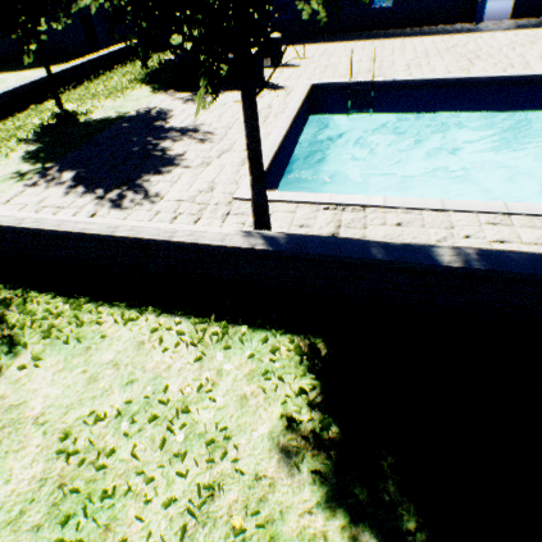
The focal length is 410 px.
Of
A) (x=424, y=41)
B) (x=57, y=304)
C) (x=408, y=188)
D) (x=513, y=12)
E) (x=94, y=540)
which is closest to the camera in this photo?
(x=94, y=540)

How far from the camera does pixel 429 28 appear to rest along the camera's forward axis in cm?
1911

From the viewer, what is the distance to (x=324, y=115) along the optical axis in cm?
1352

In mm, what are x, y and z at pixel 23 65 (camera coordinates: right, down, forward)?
(-14736, -12219, 21696)

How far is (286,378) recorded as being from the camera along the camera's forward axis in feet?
14.0

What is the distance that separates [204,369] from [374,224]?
135 inches

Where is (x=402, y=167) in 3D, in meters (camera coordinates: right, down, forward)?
(4.07, -3.31, 13.01)

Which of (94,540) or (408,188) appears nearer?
(94,540)

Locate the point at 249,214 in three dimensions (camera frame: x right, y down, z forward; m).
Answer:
(-0.38, -0.96, 6.73)

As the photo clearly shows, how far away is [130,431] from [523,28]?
21.1m

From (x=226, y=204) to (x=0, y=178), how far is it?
5.72m

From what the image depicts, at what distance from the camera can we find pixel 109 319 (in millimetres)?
4975

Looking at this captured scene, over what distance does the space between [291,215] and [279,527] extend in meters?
4.35

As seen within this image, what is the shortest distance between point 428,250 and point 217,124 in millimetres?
7717

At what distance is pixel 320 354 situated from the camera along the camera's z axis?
446 cm

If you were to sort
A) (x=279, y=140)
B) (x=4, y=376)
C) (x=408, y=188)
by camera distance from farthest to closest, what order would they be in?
1. (x=408, y=188)
2. (x=279, y=140)
3. (x=4, y=376)

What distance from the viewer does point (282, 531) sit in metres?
3.26

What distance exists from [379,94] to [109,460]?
41.3 ft

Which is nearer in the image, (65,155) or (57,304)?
(57,304)

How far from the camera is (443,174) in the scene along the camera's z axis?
482 inches

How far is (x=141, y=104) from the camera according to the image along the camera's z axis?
12.7m

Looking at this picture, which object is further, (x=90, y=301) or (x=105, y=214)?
(x=105, y=214)

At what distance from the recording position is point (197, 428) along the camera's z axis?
3.87 m
